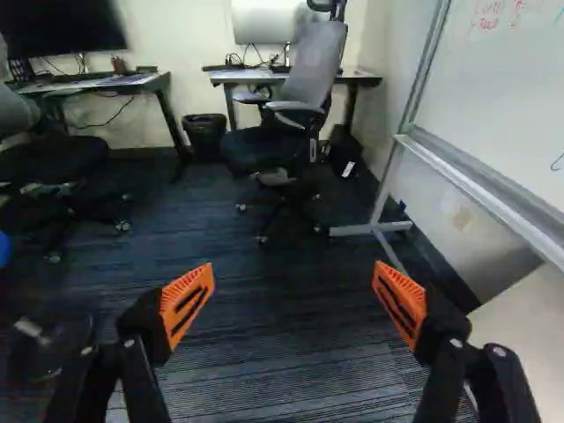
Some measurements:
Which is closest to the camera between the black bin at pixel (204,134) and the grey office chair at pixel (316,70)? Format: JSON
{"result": "grey office chair"}

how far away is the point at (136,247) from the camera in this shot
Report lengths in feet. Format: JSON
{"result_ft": 4.1}

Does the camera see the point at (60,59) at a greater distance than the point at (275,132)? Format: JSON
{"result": true}

